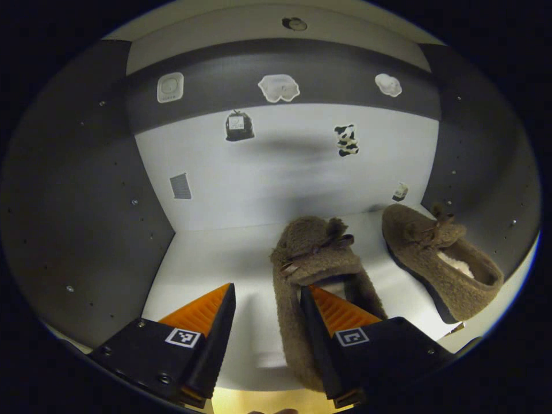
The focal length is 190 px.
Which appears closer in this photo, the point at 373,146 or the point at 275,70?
the point at 275,70

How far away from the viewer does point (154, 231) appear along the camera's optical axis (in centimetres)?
22.0

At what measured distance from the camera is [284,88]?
0.558 feet

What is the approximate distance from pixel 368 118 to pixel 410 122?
0.085m

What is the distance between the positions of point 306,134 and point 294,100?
0.168 feet

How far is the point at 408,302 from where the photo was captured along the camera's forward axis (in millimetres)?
147

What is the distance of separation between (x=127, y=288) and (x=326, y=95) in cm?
34.6

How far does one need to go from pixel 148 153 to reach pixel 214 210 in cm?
13.8

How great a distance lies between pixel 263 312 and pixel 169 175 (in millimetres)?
231

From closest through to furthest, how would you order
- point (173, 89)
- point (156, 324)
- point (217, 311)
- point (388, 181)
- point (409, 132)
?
point (156, 324), point (217, 311), point (173, 89), point (409, 132), point (388, 181)

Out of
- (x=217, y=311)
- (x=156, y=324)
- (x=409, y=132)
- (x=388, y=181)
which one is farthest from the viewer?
(x=388, y=181)

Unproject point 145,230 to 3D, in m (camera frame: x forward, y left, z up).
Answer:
(0.197, 0.173, -0.036)

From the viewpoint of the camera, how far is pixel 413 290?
0.159 metres

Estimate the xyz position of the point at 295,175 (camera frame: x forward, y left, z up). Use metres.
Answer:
(0.244, -0.027, 0.049)

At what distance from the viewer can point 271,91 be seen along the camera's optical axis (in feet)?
0.565

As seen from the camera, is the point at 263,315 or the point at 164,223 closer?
the point at 263,315

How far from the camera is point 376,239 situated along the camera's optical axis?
24.7 cm

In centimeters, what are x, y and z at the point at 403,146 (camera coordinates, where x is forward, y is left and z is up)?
(22.6, -20.3, 10.8)

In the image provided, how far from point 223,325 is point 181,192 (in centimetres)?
21.3

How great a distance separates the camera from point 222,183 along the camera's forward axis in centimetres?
24.0

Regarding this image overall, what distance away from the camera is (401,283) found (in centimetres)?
17.4

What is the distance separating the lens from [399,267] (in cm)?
19.6
